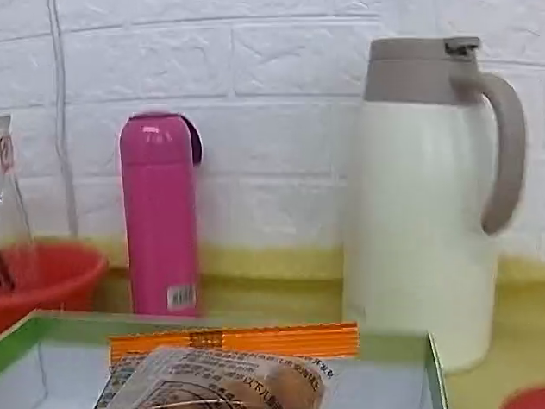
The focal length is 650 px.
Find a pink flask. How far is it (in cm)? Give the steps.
Location: (159, 146)
Edges: (125, 214), (195, 214)
Size in pixels = 195 - 125 = 70 px
Physical size: about 6.2 cm
Distance = focal length * physical size / size in pixels = 650 * 6.2 / 70 = 57.6 cm
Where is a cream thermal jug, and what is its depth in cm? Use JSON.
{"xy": [437, 169], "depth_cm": 44.3}
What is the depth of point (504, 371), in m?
0.477
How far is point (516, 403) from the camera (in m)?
0.424
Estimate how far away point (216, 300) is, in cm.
63.8
